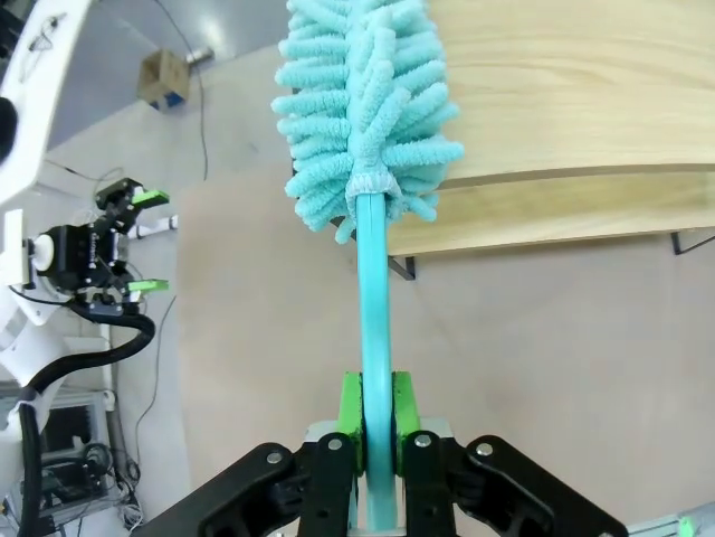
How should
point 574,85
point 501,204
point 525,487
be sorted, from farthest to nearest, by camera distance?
point 501,204
point 574,85
point 525,487

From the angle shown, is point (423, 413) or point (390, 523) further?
point (423, 413)

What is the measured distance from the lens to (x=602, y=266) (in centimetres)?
47.4

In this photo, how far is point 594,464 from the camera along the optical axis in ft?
1.46

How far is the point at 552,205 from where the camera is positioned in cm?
35.3

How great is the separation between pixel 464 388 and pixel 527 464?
440 mm

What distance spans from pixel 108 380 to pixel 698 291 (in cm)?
227.2

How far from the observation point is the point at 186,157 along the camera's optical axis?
5.891 feet

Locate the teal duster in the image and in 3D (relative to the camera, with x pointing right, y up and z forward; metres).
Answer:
[363,112], at (0.003, 0.053, 0.123)

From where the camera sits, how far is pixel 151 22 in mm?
2063

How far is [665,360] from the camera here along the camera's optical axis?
43.2 centimetres

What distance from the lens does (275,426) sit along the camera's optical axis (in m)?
0.58

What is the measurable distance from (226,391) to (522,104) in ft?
1.90

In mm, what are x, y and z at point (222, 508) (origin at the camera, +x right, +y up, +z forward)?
(-32, -55, 82)

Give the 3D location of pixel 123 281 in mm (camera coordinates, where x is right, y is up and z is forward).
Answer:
(-249, -4, 383)

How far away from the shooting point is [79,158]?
2057 millimetres

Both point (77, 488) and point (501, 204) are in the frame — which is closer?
point (501, 204)

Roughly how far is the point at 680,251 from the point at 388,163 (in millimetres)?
546
